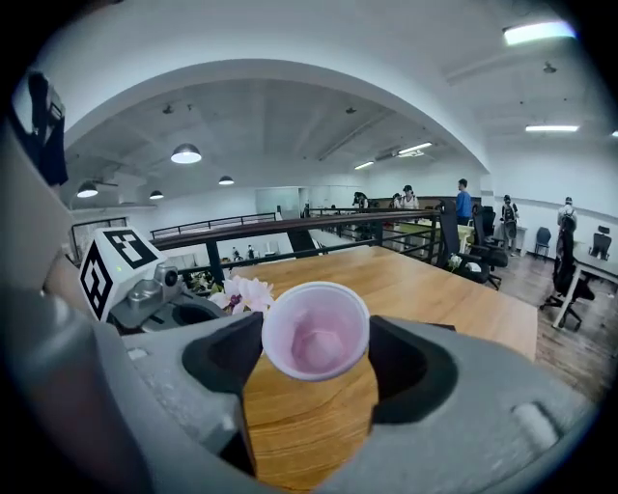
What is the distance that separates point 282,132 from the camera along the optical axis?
12.319 feet

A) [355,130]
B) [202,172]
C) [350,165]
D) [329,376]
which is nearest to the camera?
[329,376]

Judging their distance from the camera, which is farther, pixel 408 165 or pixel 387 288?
pixel 408 165

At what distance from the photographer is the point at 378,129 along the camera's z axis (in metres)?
3.532

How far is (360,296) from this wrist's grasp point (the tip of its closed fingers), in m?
0.439

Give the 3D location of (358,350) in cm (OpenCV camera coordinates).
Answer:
(2.7, 6.3, 7.3)

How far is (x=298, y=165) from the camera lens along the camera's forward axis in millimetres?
5590

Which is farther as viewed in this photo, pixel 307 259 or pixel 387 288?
pixel 307 259

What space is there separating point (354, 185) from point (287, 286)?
6812 millimetres

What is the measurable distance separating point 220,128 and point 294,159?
3071 mm

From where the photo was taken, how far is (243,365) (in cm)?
6.1

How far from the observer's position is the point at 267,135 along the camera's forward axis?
379.8cm

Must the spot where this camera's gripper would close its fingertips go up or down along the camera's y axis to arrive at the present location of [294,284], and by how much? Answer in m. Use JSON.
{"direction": "down", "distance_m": 0.118}

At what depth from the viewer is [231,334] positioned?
2.19 inches

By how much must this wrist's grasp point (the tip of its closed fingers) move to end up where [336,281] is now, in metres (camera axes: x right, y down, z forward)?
(0.109, 0.108, 0.499)

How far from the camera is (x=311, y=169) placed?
5807 mm

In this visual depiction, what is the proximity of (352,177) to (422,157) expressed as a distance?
3.082 m

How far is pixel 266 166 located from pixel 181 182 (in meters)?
3.297

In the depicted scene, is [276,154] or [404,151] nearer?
[404,151]

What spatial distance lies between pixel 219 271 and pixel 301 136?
487.8 centimetres

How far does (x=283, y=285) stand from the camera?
0.593 meters

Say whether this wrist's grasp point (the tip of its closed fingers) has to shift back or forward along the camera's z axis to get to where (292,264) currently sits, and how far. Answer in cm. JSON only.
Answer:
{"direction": "forward", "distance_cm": 70.3}

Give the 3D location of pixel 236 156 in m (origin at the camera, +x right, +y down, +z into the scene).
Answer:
(-2.798, -3.187, 4.541)

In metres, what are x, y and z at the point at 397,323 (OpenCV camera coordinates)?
(0.044, 0.042, 0.064)

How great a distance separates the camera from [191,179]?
13.771 feet

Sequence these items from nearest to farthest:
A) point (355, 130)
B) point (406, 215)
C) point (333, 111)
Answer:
point (406, 215) < point (333, 111) < point (355, 130)

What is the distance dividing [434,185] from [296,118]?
506.0 cm
